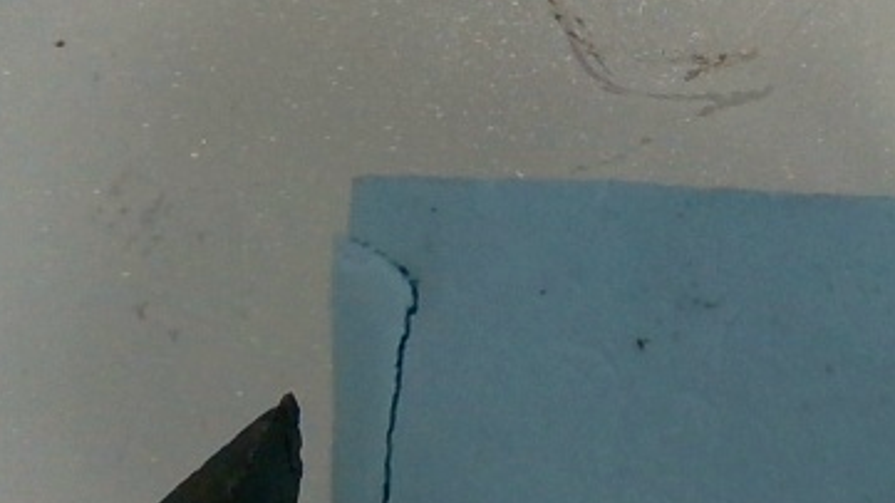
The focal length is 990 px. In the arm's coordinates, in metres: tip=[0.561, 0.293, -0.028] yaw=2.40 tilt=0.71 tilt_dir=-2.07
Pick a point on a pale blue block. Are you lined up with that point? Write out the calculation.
Pale blue block: at (737, 437)
Where the gripper would land if lowered vertically: (666, 419)
Offset right in the picture: about 0.008 m
Offset up in the picture: about 0.000 m
Picture right, in the arm's axes = (cos(yaw), sin(yaw)) = (cos(2.40), sin(2.40)) = (-0.737, 0.675)
Picture up, in the arm's axes = (-sin(yaw), cos(yaw)) = (-0.675, -0.737)
Move = offset right * picture right + offset up * picture up = 0.008 * (-0.737, 0.675) + 0.000 * (-0.675, -0.737) = (-0.006, 0.005) m
Target = tip + move = (0.561, 0.293) + (-0.006, 0.005) = (0.555, 0.298) m
Distance to move = sqrt((-0.006)^2 + 0.005^2) = 0.008 m
Lined up (within 0.02 m)? 0.008 < 0.02, so yes
